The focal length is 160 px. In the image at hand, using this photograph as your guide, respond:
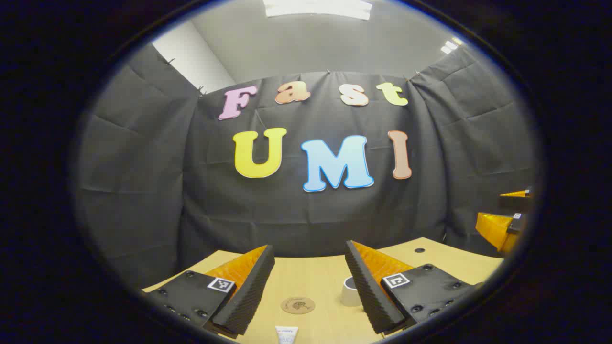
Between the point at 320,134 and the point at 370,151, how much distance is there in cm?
34.3

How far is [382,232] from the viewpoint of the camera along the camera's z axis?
0.800 metres

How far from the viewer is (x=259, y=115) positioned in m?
1.029

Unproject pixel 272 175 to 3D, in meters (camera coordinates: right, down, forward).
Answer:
(-0.203, 0.005, 0.915)

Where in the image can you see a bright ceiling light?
(318,8)

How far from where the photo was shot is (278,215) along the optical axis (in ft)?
2.820

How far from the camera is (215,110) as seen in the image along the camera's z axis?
3.527ft

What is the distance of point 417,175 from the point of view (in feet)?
2.755

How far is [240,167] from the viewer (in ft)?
3.072

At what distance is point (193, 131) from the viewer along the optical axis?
1021 mm

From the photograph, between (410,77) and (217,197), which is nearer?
(217,197)

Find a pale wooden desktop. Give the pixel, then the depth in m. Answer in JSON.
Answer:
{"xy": [311, 281], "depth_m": 0.460}

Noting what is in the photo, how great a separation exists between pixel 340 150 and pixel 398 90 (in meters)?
0.895

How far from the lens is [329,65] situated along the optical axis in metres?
1.974

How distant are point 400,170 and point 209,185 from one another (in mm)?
1280

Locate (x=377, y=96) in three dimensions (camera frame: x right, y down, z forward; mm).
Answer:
(565, -708, 976)

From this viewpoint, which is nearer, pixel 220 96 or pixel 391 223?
pixel 391 223

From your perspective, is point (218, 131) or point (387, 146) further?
point (218, 131)

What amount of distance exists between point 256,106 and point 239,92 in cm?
31.3
